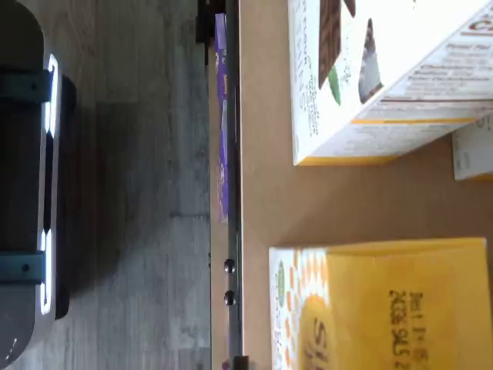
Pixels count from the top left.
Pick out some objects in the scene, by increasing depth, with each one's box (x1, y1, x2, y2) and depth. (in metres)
white cardboard box: [288, 0, 493, 165]; 0.138 m
white cardboard box: [453, 116, 493, 180]; 0.251 m
purple box: [215, 13, 228, 222]; 0.742 m

